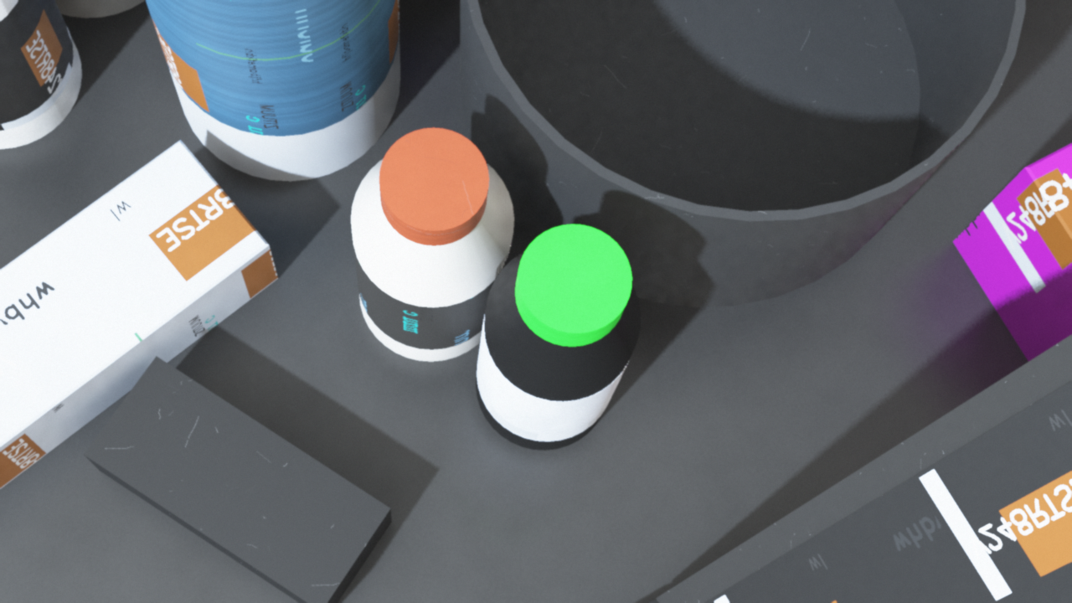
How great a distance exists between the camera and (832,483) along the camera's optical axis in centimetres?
54.5

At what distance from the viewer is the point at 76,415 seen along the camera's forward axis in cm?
52.0

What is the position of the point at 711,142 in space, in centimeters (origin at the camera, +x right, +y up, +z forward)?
(6.1, 5.5, 57.3)

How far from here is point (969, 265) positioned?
56.8 centimetres

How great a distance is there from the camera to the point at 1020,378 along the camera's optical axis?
0.397m

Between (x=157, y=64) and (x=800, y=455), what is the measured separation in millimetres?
256

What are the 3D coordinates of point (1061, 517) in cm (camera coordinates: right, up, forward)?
(12.6, -5.2, 39.9)

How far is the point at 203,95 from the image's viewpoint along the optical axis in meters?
0.509

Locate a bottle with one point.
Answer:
[430,244]

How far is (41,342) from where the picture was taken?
1.651 feet

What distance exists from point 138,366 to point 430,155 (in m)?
0.133

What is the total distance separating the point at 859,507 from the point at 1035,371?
0.239ft

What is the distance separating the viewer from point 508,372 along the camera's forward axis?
46.7 centimetres

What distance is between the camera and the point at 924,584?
43.7 cm

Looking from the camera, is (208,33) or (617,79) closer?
(208,33)

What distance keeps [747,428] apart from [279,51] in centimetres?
19.9

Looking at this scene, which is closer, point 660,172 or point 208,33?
point 208,33

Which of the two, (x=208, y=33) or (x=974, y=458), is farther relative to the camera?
(x=208, y=33)
